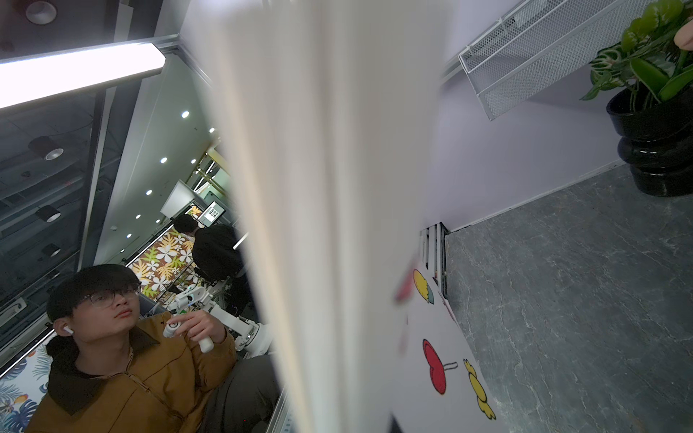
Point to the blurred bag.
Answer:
(337,224)

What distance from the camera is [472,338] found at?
508mm

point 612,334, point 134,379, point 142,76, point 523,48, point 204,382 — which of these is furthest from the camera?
point 204,382

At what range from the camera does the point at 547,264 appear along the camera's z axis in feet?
1.644

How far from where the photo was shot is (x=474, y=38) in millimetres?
518

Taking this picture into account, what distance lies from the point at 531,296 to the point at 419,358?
0.546 m

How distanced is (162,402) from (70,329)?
0.355 meters

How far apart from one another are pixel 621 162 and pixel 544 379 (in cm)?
47.4

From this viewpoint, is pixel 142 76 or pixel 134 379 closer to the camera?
pixel 142 76

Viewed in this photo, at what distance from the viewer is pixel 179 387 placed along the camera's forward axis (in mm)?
861

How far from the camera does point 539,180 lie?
0.618 m

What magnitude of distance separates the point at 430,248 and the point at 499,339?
32.9cm

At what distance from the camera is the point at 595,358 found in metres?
0.364

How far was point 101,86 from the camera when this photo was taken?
0.505 meters

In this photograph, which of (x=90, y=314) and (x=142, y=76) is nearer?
(x=142, y=76)

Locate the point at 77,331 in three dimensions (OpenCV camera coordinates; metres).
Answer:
(-0.824, 0.343, 0.738)

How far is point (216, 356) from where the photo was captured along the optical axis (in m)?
0.913

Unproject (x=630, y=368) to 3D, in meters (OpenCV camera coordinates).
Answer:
(0.388, 0.203, 0.334)
